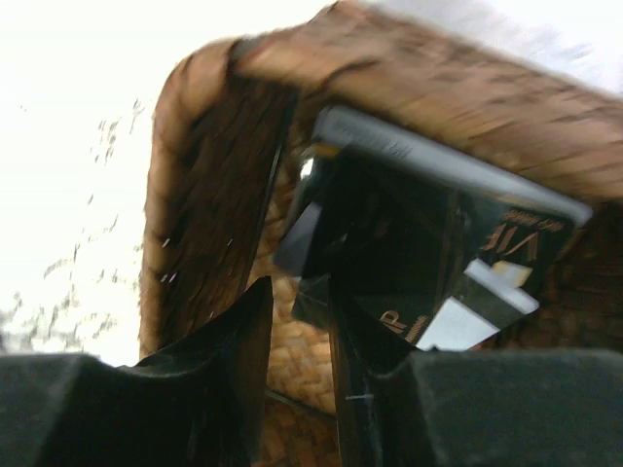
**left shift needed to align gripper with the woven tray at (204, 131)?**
yes

